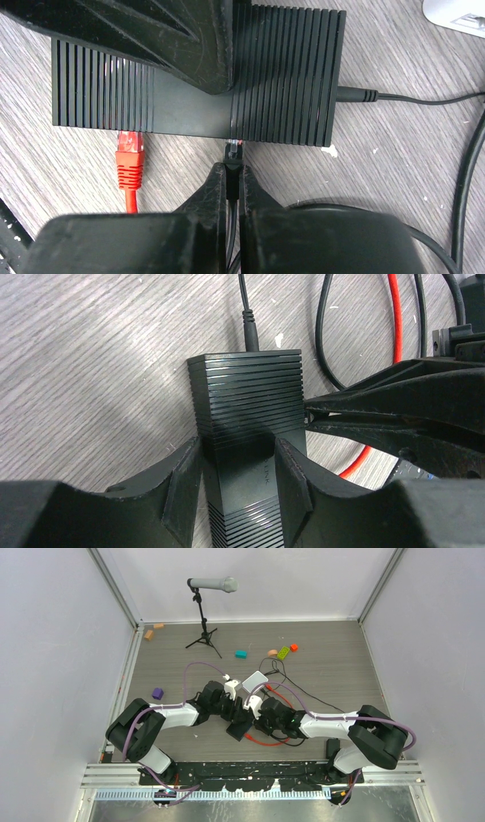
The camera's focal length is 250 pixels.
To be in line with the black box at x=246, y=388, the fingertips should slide 0.2 inches to the right.
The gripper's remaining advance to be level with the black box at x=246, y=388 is 0.7 inches.
